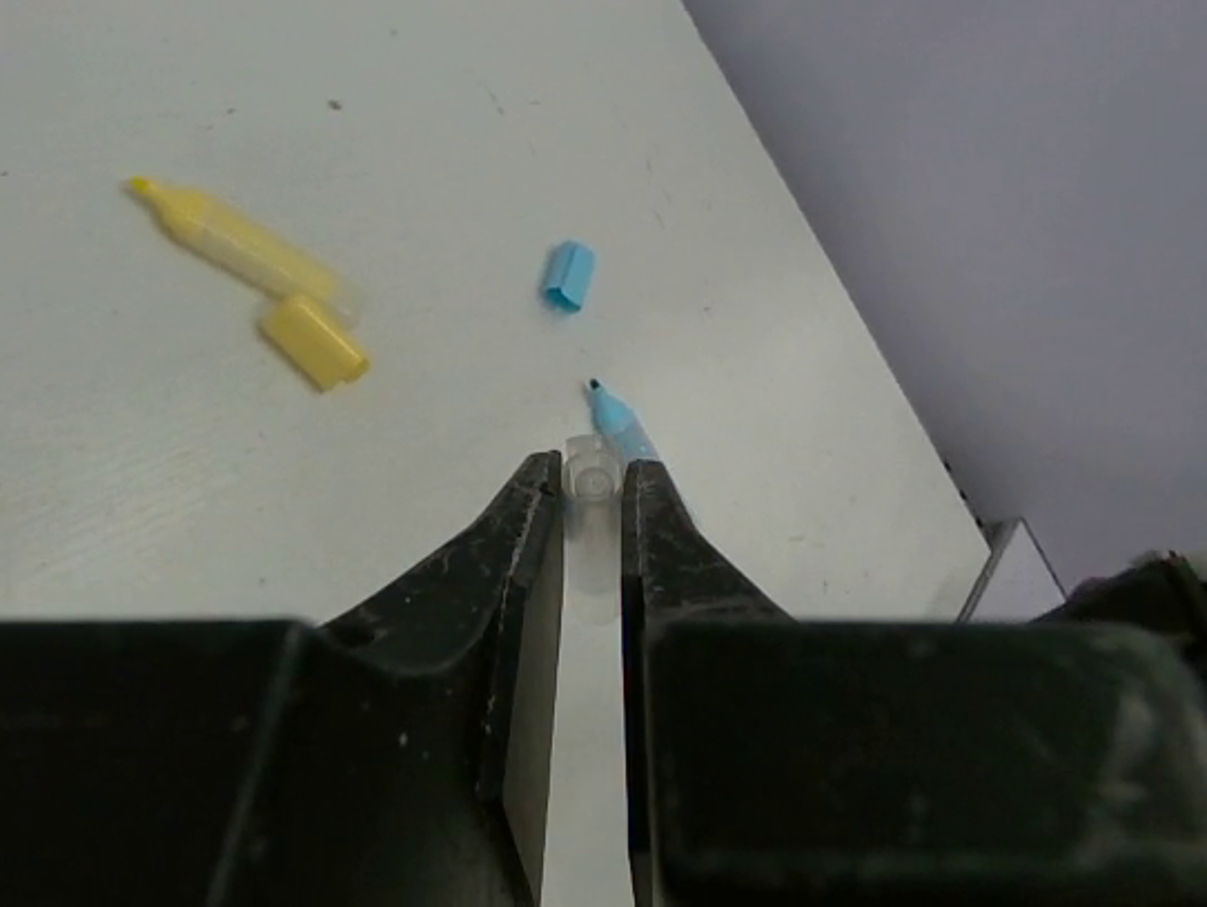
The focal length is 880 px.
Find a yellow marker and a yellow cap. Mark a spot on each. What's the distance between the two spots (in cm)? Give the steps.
Yellow marker: at (192, 215), depth ≈ 35.2 cm
Yellow cap: at (297, 326), depth ≈ 36.2 cm
Offset in the image plane ≈ 6.0 cm
Depth offset = 36.2 - 35.2 = 1.0 cm
Distance = √(offset in the image plane² + depth offset²) = √(6.0² + 1.0²) = 6.1 cm
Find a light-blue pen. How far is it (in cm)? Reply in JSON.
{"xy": [613, 417], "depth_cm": 47.5}
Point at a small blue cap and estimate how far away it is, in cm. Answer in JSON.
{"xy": [573, 261], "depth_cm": 49.1}
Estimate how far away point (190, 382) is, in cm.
33.9
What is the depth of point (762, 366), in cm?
61.0
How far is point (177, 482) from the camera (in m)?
0.32
